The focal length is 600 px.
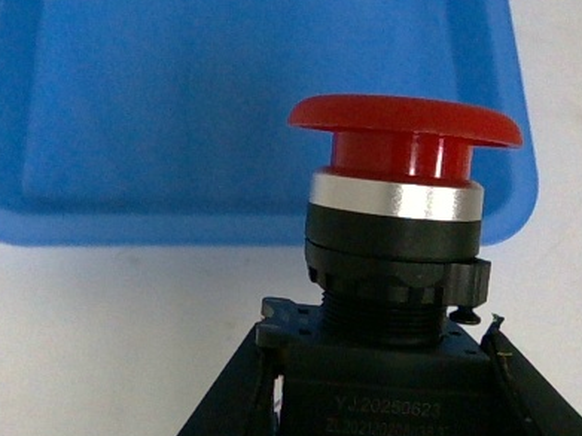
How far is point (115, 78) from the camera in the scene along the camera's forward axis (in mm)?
292

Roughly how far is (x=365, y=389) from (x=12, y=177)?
0.225 metres

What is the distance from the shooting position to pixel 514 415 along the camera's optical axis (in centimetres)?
7.8

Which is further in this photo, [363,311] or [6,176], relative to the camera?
[6,176]

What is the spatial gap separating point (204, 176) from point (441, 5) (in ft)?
0.557

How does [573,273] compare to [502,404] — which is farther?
[573,273]

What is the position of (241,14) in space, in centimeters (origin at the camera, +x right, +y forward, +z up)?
(-2.6, 31.2, 10.8)

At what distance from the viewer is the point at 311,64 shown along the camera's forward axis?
31.0 cm

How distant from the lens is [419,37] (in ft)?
1.068

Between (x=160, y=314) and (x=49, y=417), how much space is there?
5.9cm

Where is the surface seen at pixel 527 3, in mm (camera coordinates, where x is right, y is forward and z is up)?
(145, 353, 131)

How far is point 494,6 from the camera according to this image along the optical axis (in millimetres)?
306

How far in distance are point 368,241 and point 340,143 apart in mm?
16

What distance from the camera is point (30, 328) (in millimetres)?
257

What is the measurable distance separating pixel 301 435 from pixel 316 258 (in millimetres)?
26

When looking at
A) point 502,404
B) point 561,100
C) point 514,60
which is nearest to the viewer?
point 502,404

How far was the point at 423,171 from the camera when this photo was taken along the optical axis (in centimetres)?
8.6

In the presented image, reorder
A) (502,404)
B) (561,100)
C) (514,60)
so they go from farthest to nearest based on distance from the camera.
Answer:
(561,100) → (514,60) → (502,404)

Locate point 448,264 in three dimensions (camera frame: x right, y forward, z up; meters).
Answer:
(0.023, 0.086, -0.007)

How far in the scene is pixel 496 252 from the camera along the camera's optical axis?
0.301m

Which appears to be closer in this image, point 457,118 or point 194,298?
point 457,118

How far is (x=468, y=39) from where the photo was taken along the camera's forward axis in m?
0.314

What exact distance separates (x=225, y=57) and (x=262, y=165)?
2.43 inches
